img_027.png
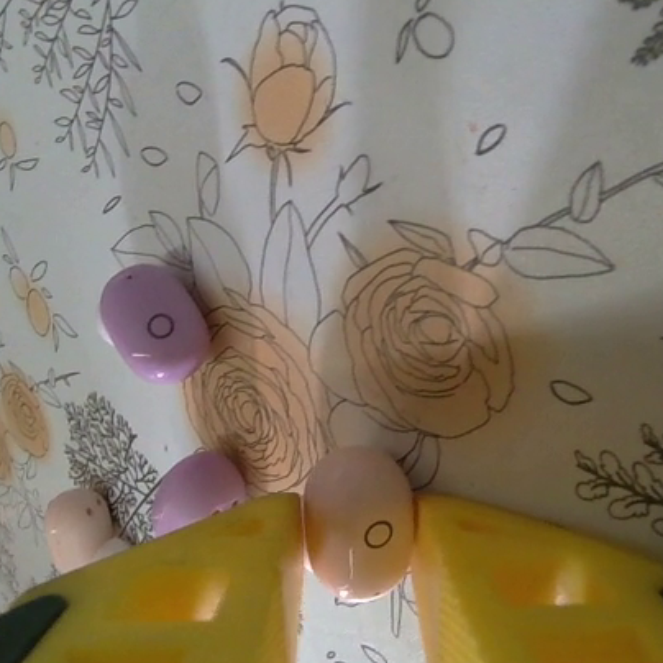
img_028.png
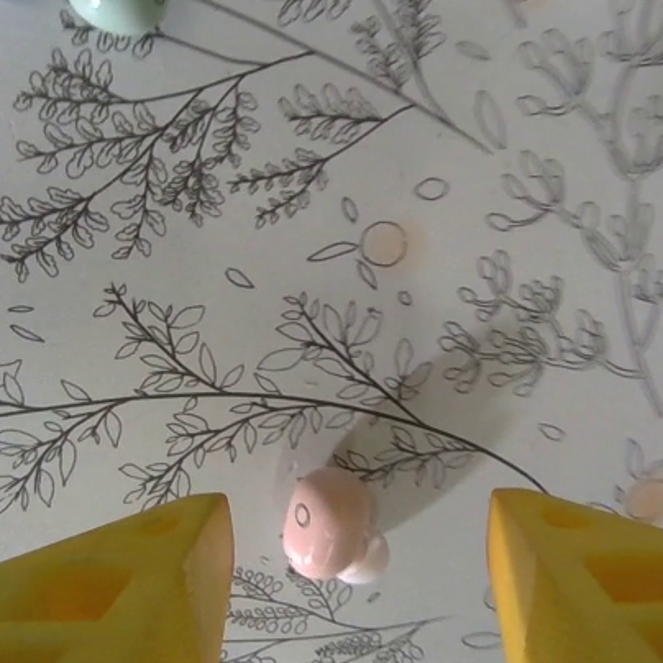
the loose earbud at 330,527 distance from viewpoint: 0.120 m
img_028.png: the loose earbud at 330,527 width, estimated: 0.017 m
